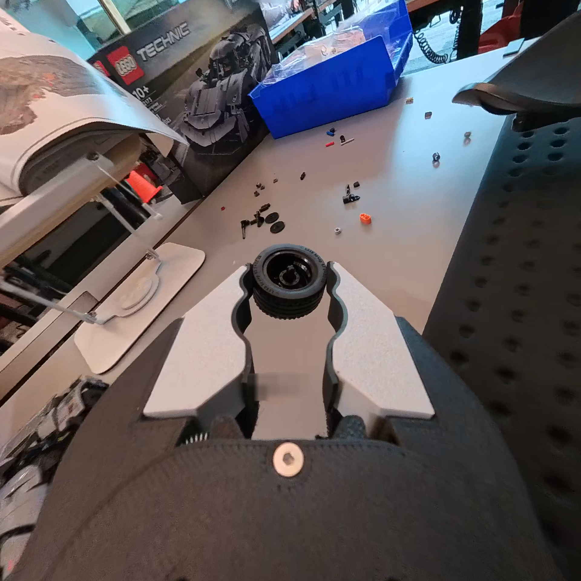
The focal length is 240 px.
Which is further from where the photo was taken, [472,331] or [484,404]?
[472,331]

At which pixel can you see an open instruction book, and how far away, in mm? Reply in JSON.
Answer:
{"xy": [63, 103], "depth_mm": 253}

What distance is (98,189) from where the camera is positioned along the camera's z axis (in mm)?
297

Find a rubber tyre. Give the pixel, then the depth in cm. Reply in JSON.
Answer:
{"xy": [288, 281], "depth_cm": 14.6}

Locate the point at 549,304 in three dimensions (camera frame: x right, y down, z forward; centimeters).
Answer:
(16.4, 0.9, 15.4)

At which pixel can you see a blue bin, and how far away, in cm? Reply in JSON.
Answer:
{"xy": [333, 91], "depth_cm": 46.3}

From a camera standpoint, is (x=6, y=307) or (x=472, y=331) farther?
(x=6, y=307)

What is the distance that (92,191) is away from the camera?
0.956 ft

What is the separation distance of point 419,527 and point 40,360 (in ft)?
1.922

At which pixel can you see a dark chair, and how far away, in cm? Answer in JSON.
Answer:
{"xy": [518, 283], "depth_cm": 16.9}

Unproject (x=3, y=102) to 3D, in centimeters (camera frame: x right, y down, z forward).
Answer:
(-29.0, -19.0, 24.6)

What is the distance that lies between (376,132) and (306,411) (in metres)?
0.450

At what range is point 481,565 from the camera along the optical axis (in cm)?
3.7

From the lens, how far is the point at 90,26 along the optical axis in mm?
4659

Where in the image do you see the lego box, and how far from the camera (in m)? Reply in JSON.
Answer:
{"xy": [201, 94], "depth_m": 0.494}

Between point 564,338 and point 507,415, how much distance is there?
59 mm

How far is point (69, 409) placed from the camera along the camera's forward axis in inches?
8.99

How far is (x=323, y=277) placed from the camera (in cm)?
13.4

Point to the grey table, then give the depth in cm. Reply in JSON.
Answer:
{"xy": [393, 251], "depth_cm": 25.3}

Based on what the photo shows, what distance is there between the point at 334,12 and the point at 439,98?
3.335 meters

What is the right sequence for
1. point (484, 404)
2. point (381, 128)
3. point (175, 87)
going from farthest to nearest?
point (175, 87), point (381, 128), point (484, 404)

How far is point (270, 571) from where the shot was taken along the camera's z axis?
37mm

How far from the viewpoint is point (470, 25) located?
109.3 centimetres
